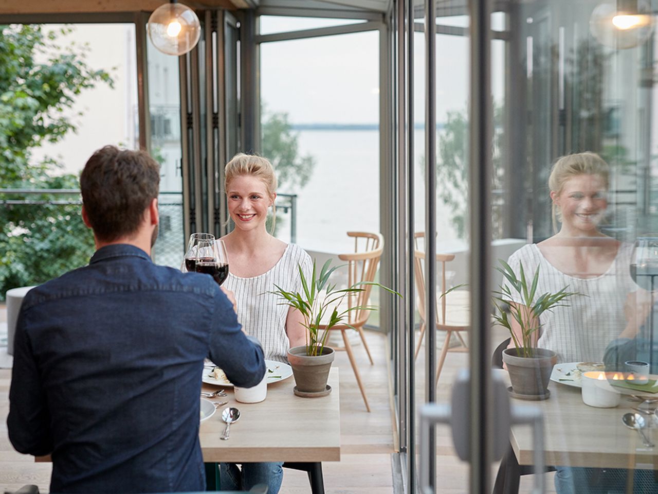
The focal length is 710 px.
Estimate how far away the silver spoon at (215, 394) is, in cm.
177.1
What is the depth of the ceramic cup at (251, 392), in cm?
168.8
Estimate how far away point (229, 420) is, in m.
1.58
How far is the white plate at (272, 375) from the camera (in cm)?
189.4
